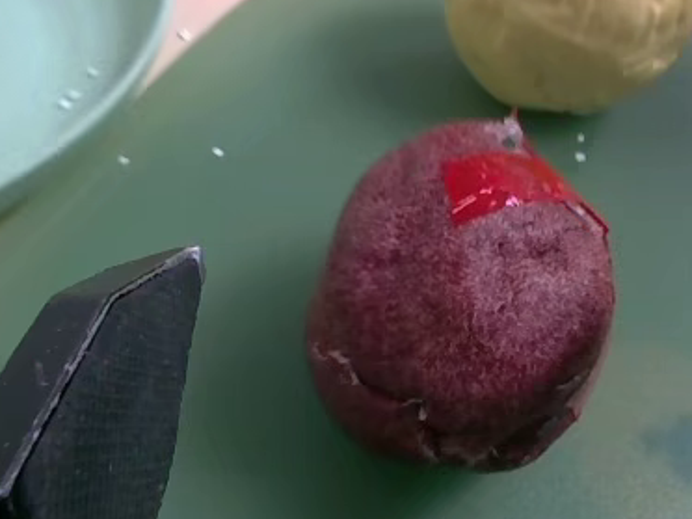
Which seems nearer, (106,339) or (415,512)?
(106,339)

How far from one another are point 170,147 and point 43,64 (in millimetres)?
51

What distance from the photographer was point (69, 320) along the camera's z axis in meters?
0.075

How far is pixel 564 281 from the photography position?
0.370ft

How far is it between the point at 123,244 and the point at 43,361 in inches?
4.00

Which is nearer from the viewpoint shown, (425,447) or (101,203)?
(425,447)

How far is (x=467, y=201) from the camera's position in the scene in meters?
0.112

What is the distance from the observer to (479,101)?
0.687 ft

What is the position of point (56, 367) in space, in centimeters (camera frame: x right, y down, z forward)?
(-2.6, 1.0, 6.9)

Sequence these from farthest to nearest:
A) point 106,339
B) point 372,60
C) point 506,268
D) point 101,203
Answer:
point 372,60 → point 101,203 → point 506,268 → point 106,339

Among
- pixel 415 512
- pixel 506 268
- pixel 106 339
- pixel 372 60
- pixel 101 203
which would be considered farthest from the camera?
pixel 372 60

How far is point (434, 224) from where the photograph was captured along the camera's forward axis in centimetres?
11.1

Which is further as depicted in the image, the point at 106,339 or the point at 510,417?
the point at 510,417

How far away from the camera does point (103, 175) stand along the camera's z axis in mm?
181

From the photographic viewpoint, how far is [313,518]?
0.441ft

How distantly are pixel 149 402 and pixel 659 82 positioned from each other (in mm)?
198

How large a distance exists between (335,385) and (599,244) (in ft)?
0.161

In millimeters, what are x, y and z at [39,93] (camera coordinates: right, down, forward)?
(-82, -45, 198)

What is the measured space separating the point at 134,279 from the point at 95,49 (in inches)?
5.77

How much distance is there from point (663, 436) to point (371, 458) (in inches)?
2.39

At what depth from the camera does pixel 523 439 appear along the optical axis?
114mm

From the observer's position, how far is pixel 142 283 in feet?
0.278

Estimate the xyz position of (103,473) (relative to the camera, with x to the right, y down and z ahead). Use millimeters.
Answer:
(-23, 20, 73)
